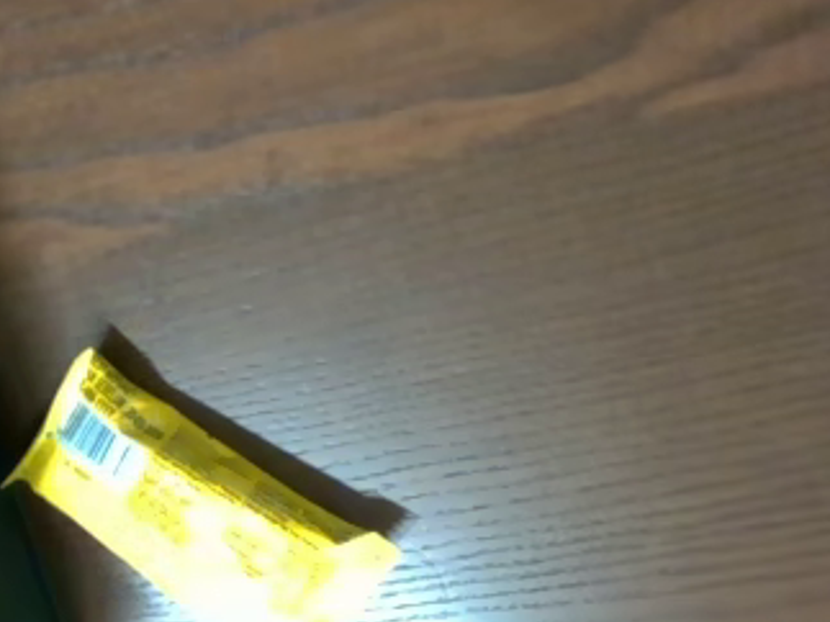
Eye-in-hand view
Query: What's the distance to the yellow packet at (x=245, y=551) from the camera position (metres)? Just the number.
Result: 0.258
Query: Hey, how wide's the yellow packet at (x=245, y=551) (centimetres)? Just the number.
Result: 5.1
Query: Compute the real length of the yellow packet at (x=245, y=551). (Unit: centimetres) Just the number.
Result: 11.5
